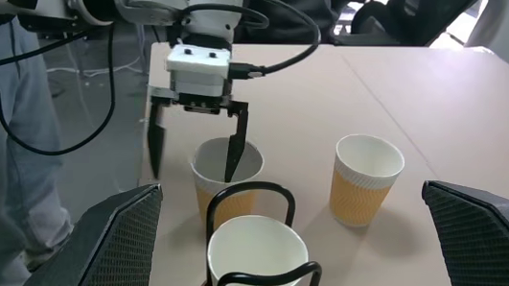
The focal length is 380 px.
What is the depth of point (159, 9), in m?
0.344
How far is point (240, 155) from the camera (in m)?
0.362
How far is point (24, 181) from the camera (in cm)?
84.2
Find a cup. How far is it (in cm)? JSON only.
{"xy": [368, 153], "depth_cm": 42.9}
